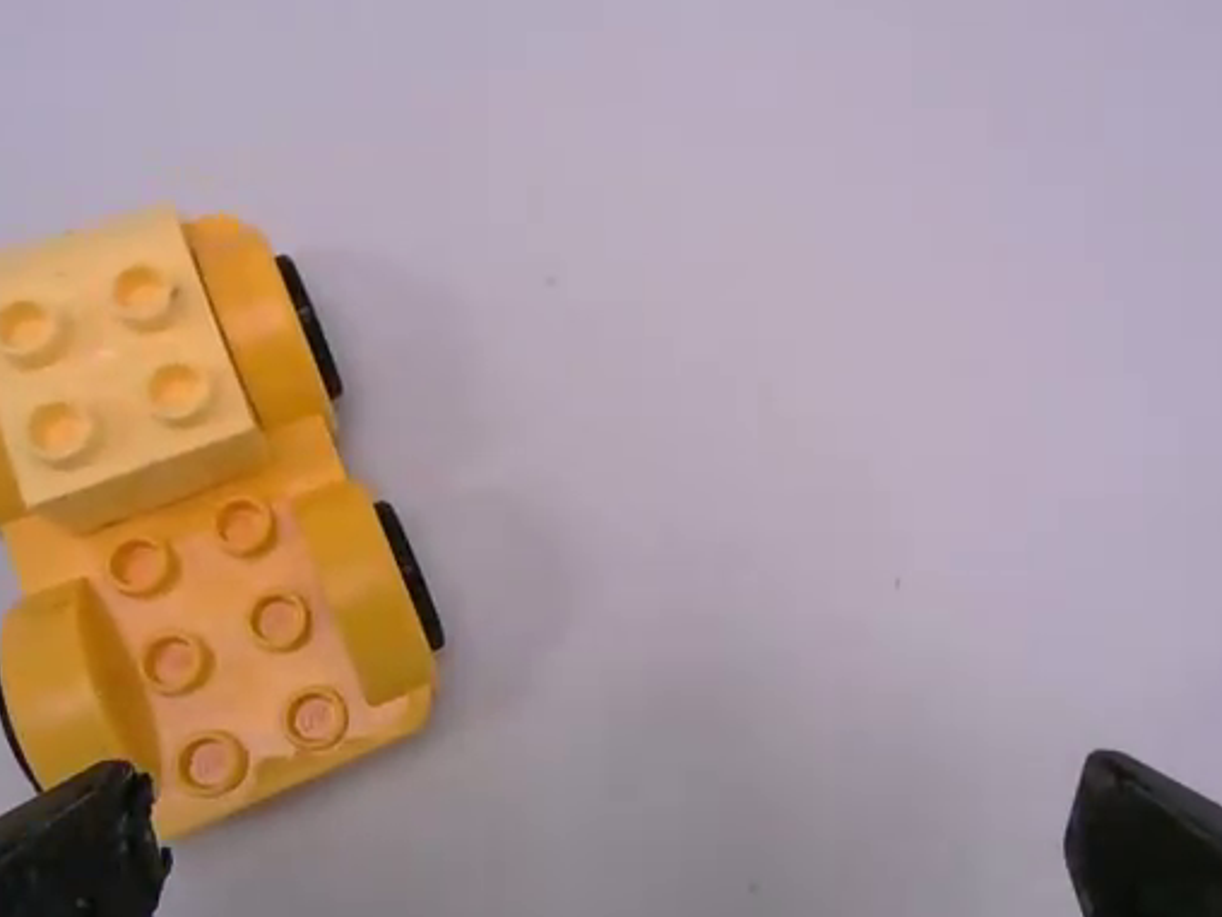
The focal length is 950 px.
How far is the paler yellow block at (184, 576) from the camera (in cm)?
14.0
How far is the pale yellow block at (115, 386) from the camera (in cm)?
13.7
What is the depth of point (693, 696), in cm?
17.3
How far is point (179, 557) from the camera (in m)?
0.144
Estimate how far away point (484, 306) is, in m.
0.188
